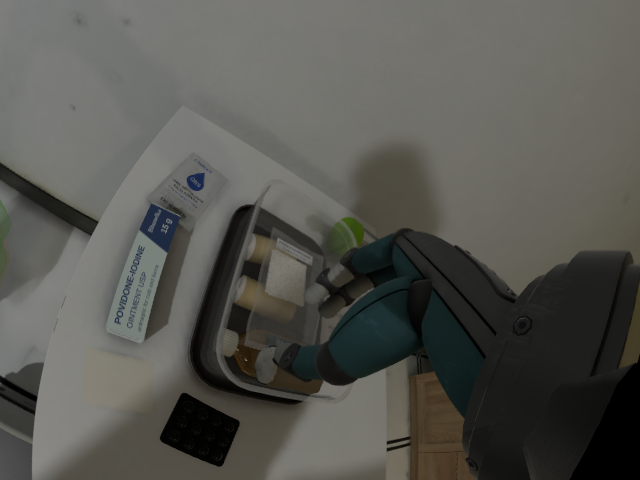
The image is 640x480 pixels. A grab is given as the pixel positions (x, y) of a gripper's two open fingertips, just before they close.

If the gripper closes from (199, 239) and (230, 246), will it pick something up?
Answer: No

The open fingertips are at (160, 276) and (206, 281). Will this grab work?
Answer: No

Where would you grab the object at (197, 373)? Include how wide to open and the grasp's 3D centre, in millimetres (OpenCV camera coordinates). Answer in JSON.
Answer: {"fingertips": [[192, 281], [220, 287]], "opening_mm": 30, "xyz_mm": [-110, 43, 241]}

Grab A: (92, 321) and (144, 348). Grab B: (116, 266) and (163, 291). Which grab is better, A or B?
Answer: B

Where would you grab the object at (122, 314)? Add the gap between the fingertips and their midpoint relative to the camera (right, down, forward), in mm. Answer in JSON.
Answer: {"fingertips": [[115, 260], [168, 282]], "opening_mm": 53, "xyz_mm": [-154, 28, 197]}

